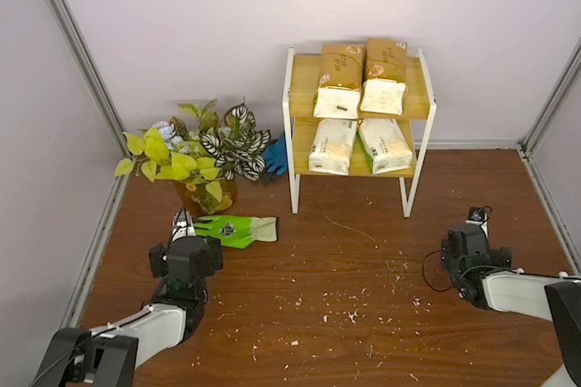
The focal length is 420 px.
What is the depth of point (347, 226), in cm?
106.1
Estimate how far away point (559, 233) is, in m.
1.08
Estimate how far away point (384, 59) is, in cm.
80.1
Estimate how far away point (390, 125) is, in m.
0.97
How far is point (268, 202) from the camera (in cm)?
112.5
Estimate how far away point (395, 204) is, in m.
1.11
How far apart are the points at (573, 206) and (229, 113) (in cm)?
95.0
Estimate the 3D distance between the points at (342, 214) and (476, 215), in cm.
34.1
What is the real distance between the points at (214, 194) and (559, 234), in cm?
87.3
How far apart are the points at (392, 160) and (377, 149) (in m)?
0.04
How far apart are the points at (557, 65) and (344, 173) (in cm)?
62.4
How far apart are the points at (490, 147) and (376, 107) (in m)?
0.60
